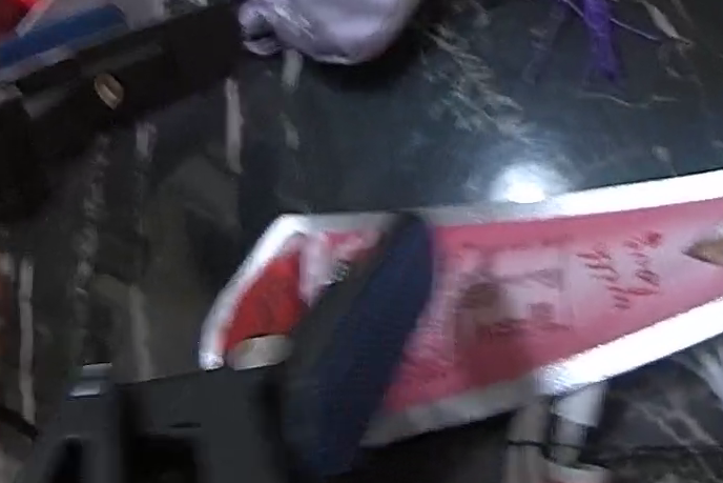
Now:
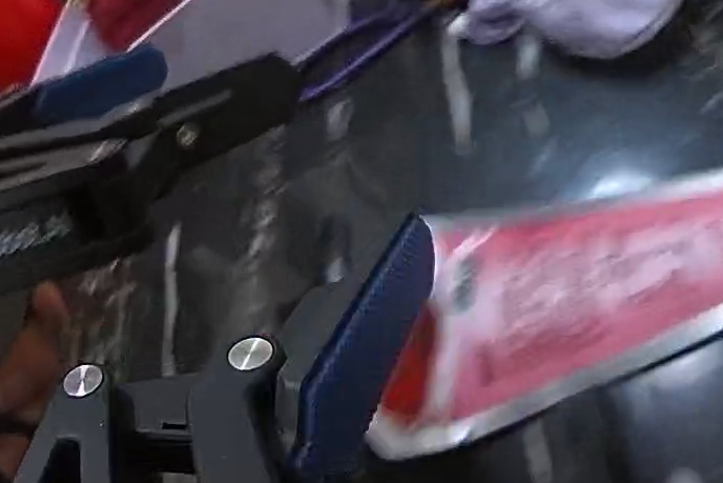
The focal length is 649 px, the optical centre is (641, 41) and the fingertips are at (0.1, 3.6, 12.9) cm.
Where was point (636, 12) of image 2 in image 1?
[366, 17]
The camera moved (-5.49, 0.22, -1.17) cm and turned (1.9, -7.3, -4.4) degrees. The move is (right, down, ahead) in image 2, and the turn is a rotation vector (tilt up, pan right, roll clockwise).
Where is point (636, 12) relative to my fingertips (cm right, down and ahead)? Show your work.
In image 1: (366, 17)
Lens distortion: too large to triangulate
Estimated depth: about 20.2 cm
Right of the camera = (x - centre x) * depth / focal length = (636 - 641) * 20.2 / 649 = -0.2 cm
Down from the camera = (y - centre y) * depth / focal length = (12 - 41) * 20.2 / 649 = -0.9 cm
From the fingertips = (right, down, depth) - fingertips = (-0.2, -0.9, 20.2) - (0.1, 3.6, 12.9) = (-0.3, -4.5, 7.3) cm
Between the fingers? no
